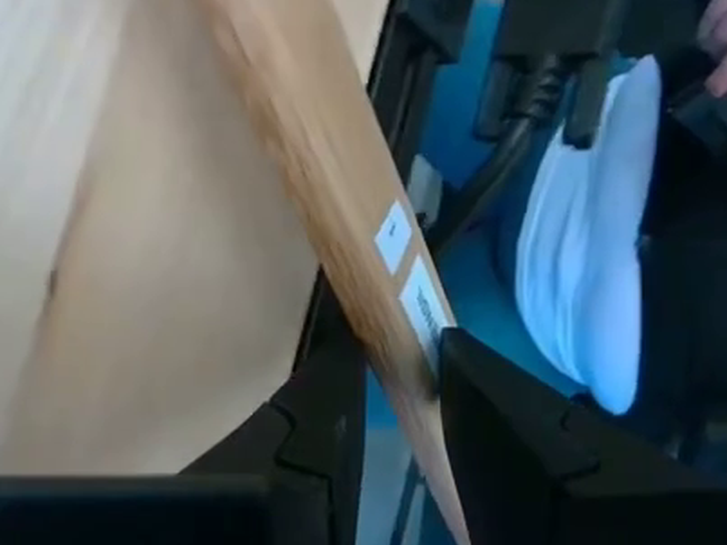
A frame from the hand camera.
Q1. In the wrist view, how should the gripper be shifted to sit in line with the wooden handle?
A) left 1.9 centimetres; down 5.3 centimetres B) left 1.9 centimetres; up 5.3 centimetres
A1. B

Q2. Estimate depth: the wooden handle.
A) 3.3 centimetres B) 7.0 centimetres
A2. B

